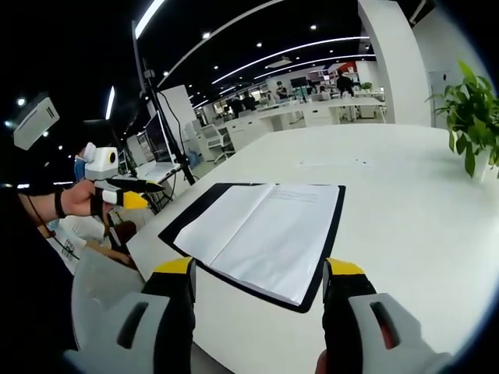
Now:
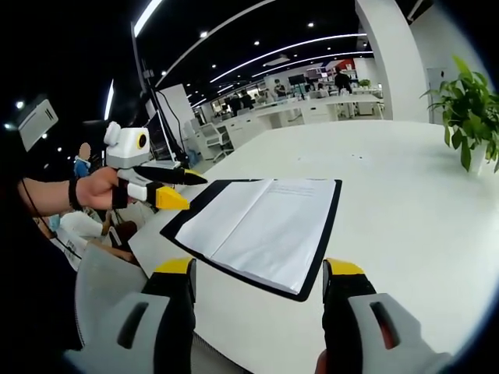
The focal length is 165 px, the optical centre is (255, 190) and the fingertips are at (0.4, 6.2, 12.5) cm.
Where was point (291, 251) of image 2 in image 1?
[292, 261]
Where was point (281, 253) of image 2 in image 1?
[282, 263]
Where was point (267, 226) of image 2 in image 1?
[268, 233]
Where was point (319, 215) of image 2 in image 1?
[321, 222]
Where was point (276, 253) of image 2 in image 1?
[277, 263]
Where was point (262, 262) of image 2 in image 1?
[262, 271]
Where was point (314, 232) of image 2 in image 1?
[316, 241]
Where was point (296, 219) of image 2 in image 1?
[298, 226]
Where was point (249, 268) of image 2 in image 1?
[249, 278]
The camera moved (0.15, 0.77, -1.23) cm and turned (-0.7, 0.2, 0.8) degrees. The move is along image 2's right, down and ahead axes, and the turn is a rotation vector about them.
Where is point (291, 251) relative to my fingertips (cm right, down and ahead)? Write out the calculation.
Match in image 1: (292, 261)
Lens distortion: small
With the camera's turn undone = (292, 261) rotated by (0.7, -0.2, -0.8) degrees = (292, 258)
Parallax in y = 258 - 251 = 7 px, too small to triangulate
Depth ≈ 26.0 cm
Right of the camera ≈ 5.9 cm
Down from the camera ≈ 10.2 cm
Offset = (right, down, depth) - fingertips = (5.9, 10.2, 26.0) - (0.4, 6.2, 12.5) = (5.5, 4.0, 13.5) cm
Between the fingers? no
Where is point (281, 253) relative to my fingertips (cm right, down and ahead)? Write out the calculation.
Match in image 1: (282, 263)
Lens distortion: small
With the camera's turn undone = (282, 263) rotated by (0.7, -0.2, -0.8) degrees = (282, 260)
Parallax in y = 260 - 253 = 7 px, too small to triangulate
Depth ≈ 26.2 cm
Right of the camera ≈ 4.4 cm
Down from the camera ≈ 10.6 cm
Offset = (right, down, depth) - fingertips = (4.4, 10.6, 26.2) - (0.4, 6.2, 12.5) = (4.0, 4.4, 13.7) cm
Between the fingers? no
